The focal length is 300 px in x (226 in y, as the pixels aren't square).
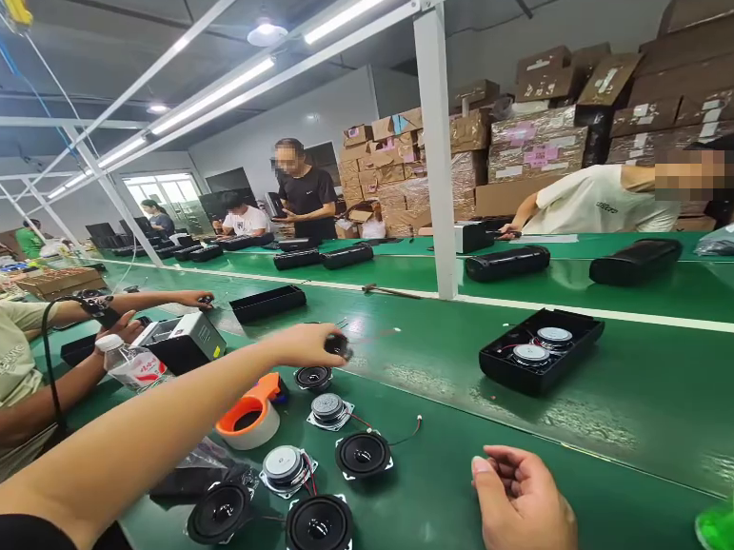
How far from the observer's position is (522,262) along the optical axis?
0.939 metres

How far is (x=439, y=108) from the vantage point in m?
0.604

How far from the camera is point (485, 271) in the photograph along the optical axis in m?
0.915

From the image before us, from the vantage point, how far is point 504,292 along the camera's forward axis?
1031 mm

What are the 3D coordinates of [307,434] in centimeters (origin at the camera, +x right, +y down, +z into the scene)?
(-9.5, 33.3, 44.0)

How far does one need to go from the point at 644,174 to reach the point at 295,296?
138.7 cm

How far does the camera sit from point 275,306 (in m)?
0.874

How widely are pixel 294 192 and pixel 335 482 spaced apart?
1990 mm

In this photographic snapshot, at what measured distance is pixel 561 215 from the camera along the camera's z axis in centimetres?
139.9

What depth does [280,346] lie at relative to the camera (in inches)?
14.54

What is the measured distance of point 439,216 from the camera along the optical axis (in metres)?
0.725

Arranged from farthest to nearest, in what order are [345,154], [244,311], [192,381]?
[345,154] → [244,311] → [192,381]

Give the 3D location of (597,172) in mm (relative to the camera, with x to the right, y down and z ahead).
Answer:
(851, -503, 1222)

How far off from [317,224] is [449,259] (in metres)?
1.383

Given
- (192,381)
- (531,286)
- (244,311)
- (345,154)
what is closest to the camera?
(192,381)

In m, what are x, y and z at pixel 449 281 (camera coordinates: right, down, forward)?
(0.215, 0.024, 0.808)

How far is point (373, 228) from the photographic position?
4.487m

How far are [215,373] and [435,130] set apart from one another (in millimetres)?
672

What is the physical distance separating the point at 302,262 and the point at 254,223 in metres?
1.804

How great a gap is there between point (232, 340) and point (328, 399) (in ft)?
1.355

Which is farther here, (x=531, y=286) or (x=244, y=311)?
(x=531, y=286)
